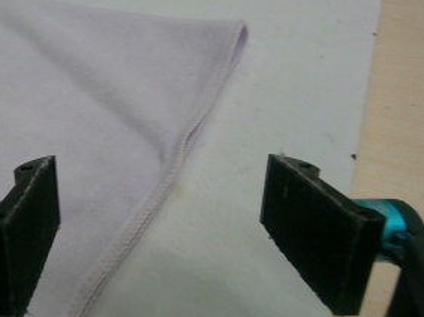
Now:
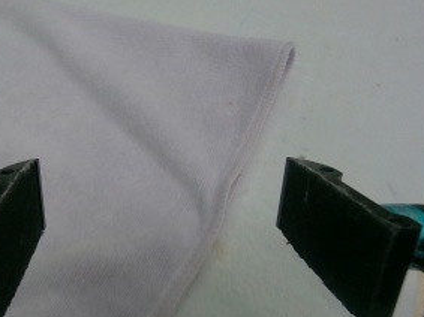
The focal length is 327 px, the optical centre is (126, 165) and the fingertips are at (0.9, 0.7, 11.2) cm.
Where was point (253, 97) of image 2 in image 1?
[210, 67]
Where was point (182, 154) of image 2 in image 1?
[145, 114]
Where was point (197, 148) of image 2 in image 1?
[159, 110]
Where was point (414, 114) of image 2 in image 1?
[351, 79]
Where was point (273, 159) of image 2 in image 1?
[228, 118]
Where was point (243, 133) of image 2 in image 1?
[200, 96]
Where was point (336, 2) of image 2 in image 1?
out of view
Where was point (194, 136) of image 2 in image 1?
[157, 101]
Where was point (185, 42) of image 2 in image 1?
[151, 26]
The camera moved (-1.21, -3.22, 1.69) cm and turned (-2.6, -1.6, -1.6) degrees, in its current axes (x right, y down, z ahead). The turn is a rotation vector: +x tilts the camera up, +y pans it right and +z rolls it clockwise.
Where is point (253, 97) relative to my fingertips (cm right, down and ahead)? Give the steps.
Match in image 1: (210, 67)
Lens distortion: small
Without the rotation = (210, 67) rotated by (2.6, 1.6, 1.6) degrees = (224, 52)
Disparity in y = 52 - 97 = -45 px
Pixels from centre = 52 - 165 = -113 px
Depth = (focal length * move down - pixels from centre * move ahead) / disparity = (327 * (-3.22) - (-113) * 1.69) / (-45) = (-1052.94 - (-190.97)) / (-45) = -861.97 / (-45) = 19.2 cm
Right of the camera = (x - centre x) * depth / focal length = (253 - 126) * 19.2 / 327 = 7.5 cm
Down from the camera = (y - centre y) * depth / focal length = (97 - 165) * 19.2 / 327 = -4.0 cm
From the fingertips = (right, down, depth) - fingertips = (7.5, -4.0, 19.2) - (0.9, 0.7, 11.2) = (6.6, -4.7, 8.0) cm
Between the fingers? no
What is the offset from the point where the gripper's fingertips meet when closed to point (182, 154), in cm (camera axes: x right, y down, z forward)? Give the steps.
Match in image 1: (145, 114)
Lens distortion: small
Without the rotation = (145, 114) rotated by (2.6, 1.6, 1.6) degrees = (156, 99)
Disparity in y = 99 - 154 = -55 px
Pixels from centre = 99 - 165 = -66 px
Depth = (focal length * move down - pixels from centre * move ahead) / disparity = (327 * (-3.22) - (-66) * 1.69) / (-55) = (-1052.94 - (-111.54)) / (-55) = -941.4 / (-55) = 17.1 cm
Right of the camera = (x - centre x) * depth / focal length = (182 - 126) * 17.1 / 327 = 2.9 cm
Down from the camera = (y - centre y) * depth / focal length = (154 - 165) * 17.1 / 327 = -0.6 cm
From the fingertips = (right, down, depth) - fingertips = (2.9, -0.6, 17.1) - (0.9, 0.7, 11.2) = (2.0, -1.3, 5.9) cm
Between the fingers? no
